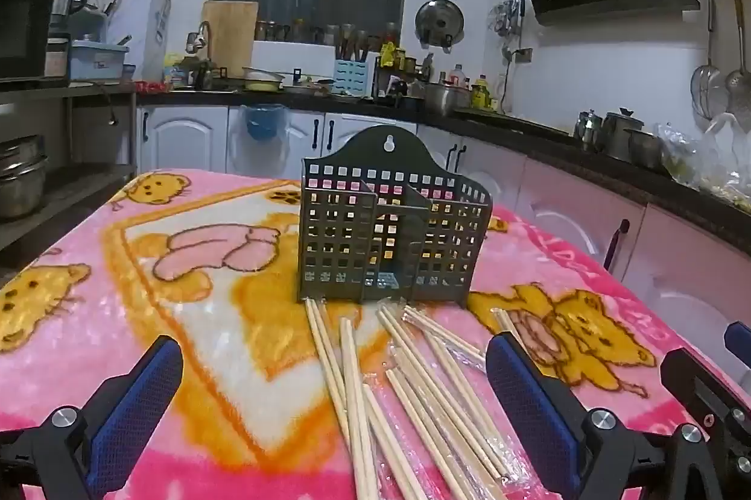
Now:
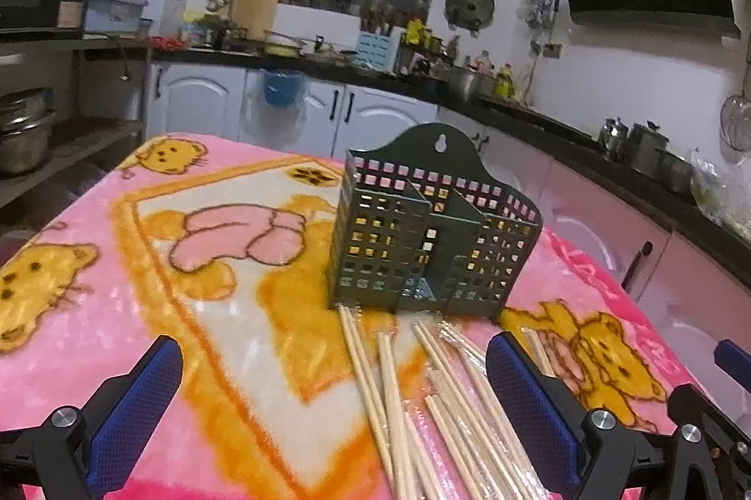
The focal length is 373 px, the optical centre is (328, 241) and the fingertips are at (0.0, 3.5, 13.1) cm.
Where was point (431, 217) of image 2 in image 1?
[379, 207]
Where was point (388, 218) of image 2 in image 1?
[341, 213]
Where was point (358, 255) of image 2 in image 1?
[316, 250]
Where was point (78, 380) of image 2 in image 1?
[68, 371]
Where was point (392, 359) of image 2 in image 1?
[352, 339]
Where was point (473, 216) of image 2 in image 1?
[421, 203]
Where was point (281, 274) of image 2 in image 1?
[254, 278]
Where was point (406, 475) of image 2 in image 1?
[362, 438]
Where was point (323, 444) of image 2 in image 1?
[283, 414]
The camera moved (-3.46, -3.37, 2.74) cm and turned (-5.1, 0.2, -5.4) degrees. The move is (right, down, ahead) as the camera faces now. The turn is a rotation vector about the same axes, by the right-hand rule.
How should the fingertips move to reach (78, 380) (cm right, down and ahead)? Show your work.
Match in image 1: (68, 371)
Lens distortion: too large to triangulate
Depth by eye ~ 18.8 cm
Right of the camera ~ -16.2 cm
Down from the camera ~ 9.0 cm
Offset = (right, down, depth) - fingertips = (-16.2, 9.0, 18.8) - (0.0, 3.5, 13.1) = (-16.2, 5.5, 5.7) cm
Between the fingers? no
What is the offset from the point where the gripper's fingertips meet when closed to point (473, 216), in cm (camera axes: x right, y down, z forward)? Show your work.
Match in image 1: (421, 203)
Lens distortion: too large to triangulate
Depth by eye ~ 30.1 cm
Right of the camera ~ 12.4 cm
Down from the camera ~ -2.1 cm
Offset = (right, down, depth) - fingertips = (12.4, -2.1, 30.1) - (0.0, 3.5, 13.1) = (12.4, -5.6, 17.0) cm
Between the fingers? no
